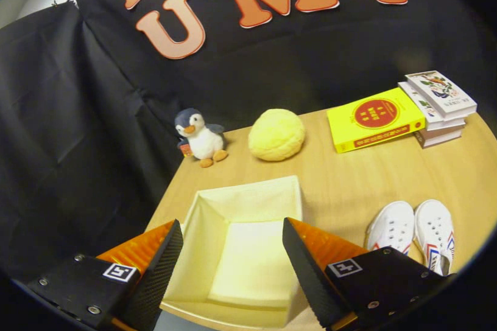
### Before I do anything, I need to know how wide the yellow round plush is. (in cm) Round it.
15

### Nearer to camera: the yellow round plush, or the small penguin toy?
yellow round plush

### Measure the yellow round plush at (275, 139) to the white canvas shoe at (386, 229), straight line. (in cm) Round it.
37

